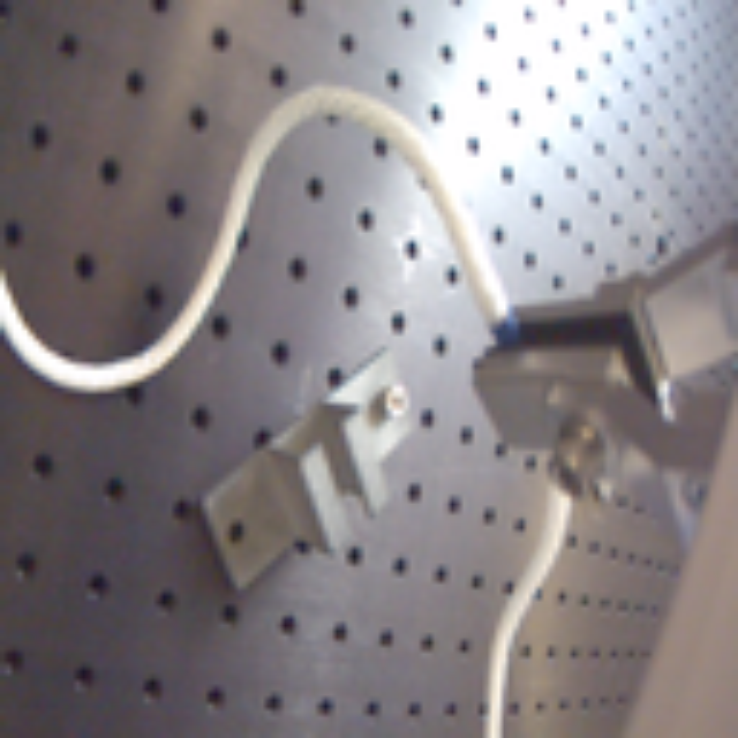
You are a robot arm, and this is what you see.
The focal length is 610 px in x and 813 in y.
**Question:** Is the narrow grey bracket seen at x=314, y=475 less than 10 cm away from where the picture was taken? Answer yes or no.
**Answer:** No.

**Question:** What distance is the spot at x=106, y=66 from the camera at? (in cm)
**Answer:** Approx. 17.4 cm.

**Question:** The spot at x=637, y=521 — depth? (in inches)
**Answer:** Approx. 14.6 in.

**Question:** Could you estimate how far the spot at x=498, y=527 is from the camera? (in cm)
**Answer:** Approx. 28.7 cm.

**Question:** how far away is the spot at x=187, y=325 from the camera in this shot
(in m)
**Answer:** Approx. 0.187 m.

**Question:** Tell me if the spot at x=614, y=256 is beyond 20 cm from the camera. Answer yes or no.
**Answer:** Yes.

